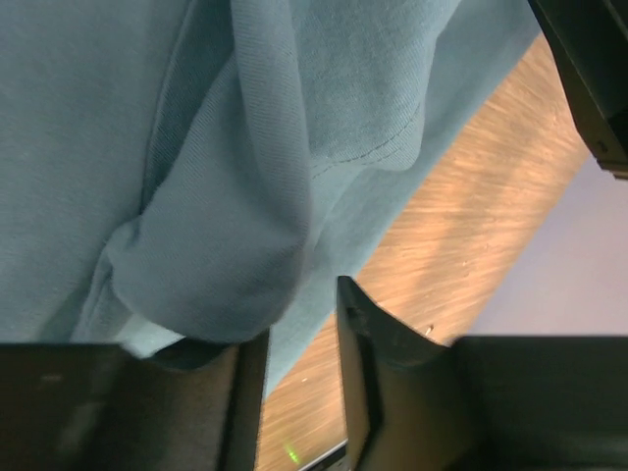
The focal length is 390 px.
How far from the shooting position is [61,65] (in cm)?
7.8

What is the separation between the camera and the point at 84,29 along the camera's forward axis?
78 millimetres

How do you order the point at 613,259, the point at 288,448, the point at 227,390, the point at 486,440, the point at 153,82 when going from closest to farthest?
the point at 486,440 → the point at 227,390 → the point at 153,82 → the point at 288,448 → the point at 613,259

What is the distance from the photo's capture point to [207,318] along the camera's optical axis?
0.325ft

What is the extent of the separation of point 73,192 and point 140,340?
0.172 ft

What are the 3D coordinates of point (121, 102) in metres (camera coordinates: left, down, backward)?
(0.046, -0.032, -0.090)

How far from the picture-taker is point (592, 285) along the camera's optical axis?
0.461 metres

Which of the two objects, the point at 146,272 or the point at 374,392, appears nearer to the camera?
the point at 374,392

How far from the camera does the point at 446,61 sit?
160 millimetres

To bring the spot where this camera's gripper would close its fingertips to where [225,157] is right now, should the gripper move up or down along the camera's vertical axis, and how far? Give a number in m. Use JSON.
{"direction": "up", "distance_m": 0.039}

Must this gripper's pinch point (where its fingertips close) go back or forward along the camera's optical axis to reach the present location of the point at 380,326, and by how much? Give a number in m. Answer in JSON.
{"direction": "back", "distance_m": 0.054}

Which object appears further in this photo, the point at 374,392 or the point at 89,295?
the point at 89,295

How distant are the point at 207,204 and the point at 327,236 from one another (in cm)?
6.4

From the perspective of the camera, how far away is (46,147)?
0.277ft

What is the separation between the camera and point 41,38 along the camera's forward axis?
74 mm

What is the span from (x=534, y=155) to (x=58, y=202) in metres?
0.338

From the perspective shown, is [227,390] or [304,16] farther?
[304,16]

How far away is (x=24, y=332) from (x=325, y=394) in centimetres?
24.5

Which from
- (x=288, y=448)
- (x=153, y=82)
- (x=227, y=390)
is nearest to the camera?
(x=227, y=390)

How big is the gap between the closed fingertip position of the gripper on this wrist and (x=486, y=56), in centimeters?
13.4

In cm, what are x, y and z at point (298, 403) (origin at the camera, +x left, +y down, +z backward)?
(1.2, 12.2, -28.1)

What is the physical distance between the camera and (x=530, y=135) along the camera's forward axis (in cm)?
28.9

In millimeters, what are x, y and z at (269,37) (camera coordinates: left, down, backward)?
(11, -46, -89)

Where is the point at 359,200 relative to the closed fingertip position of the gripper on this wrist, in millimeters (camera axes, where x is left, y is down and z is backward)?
(-22, -34, -10)

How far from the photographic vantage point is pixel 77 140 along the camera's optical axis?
8.8cm

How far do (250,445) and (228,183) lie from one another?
0.067 meters

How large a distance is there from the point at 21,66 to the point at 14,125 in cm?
1.2
